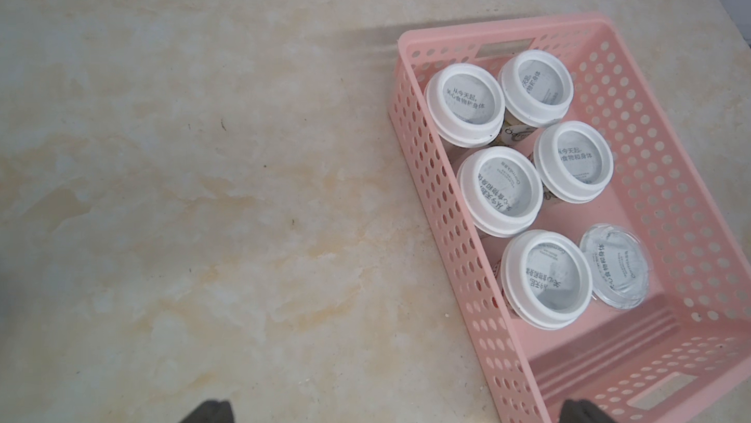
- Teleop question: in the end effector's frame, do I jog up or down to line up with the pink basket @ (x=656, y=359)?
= down
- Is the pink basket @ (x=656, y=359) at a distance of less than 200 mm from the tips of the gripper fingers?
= no
